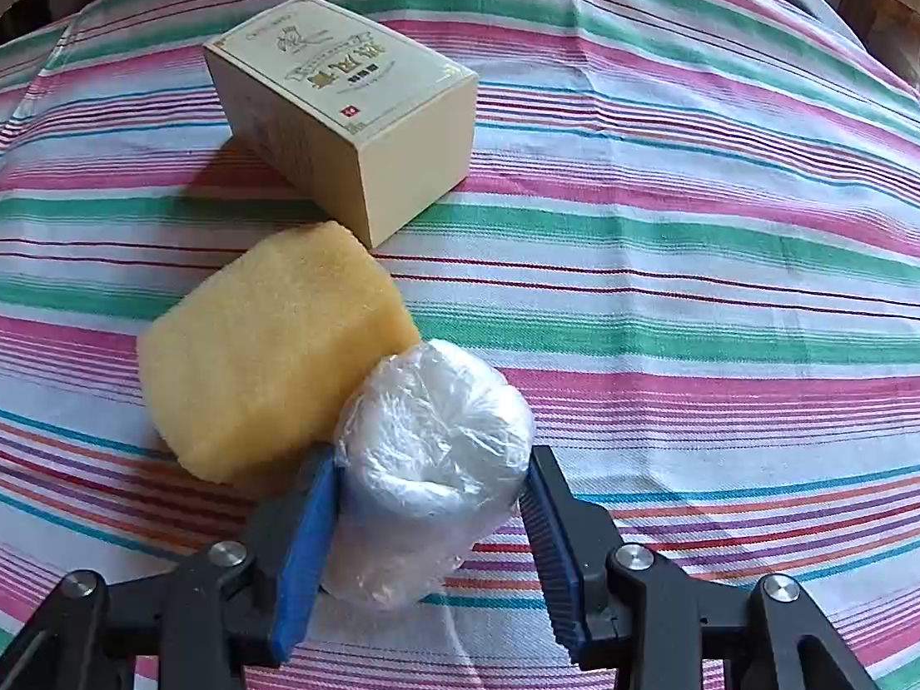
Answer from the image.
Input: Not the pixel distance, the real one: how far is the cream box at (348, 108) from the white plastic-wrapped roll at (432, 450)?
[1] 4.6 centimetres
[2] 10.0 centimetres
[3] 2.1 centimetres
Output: 2
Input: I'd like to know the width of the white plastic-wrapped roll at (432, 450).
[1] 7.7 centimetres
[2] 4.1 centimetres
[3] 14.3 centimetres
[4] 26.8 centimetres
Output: 2
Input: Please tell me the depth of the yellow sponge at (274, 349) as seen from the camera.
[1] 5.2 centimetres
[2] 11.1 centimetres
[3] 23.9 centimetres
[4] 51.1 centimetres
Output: 2
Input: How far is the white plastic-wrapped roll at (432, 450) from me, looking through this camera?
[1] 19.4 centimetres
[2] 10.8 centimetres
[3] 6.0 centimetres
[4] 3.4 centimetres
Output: 2
